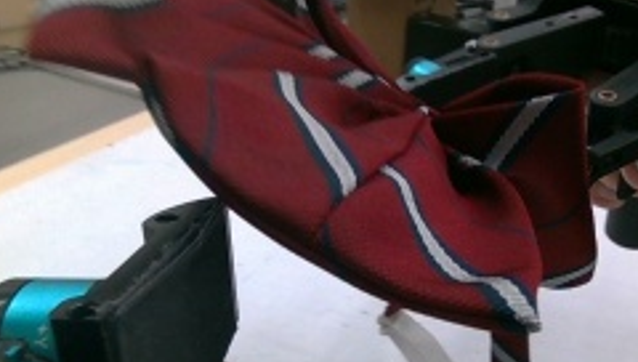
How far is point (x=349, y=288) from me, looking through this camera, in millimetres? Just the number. 344
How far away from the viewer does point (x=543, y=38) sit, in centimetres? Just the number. 18.5
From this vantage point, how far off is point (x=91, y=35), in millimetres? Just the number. 102
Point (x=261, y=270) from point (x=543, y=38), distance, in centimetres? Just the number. 23.0
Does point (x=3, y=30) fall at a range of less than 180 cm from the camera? nope
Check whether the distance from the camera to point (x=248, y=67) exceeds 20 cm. nope
